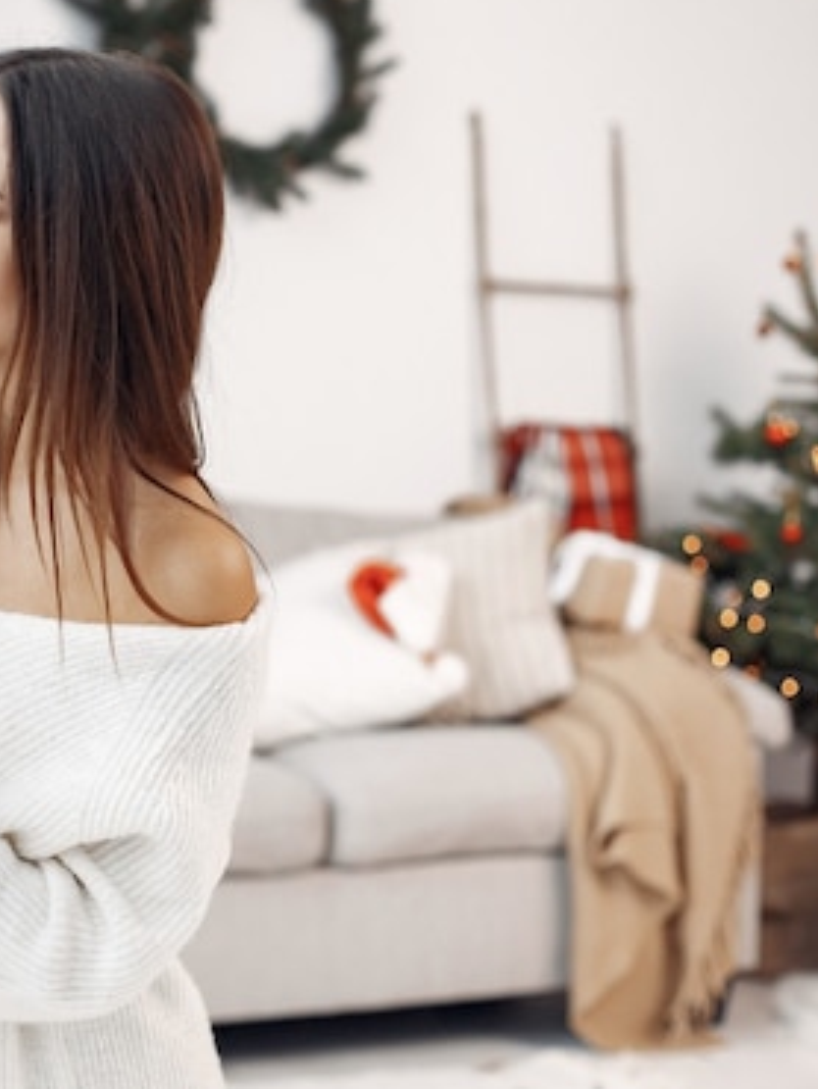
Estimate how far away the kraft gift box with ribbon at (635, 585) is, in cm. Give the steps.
Opposite edges: (551, 573), (703, 595)
True size ≈ 29.7 cm
Apparent size = √((703 − 551)² + (595 − 573)²) = 154 px
Focal length ≈ 2110 px
Depth = focal length × true size / apparent size = 2110 × 29.7 / 154 = 406.9 cm
